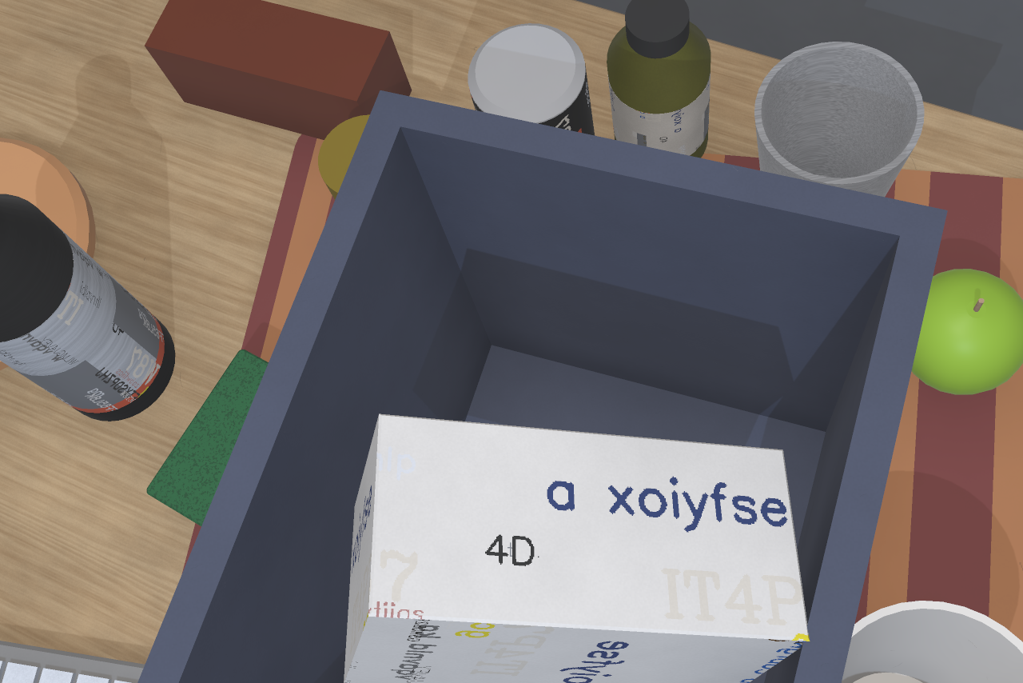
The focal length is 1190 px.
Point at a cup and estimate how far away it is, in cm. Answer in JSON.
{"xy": [838, 117], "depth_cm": 58.7}
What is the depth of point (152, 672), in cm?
36.4
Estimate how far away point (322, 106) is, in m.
0.646
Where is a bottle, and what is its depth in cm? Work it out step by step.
Position in the image: (660, 78)
Endpoints: (608, 79), (710, 79)
Size in pixels = 710 − 608 = 102 px
True size ≈ 4.9 cm
Distance = focal length × true size / size in pixels = 1190 × 4.9 / 102 = 57.2 cm
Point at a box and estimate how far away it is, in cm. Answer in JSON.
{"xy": [568, 558], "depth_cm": 33.7}
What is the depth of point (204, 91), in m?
0.685
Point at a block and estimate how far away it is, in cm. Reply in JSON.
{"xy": [275, 62], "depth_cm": 64.1}
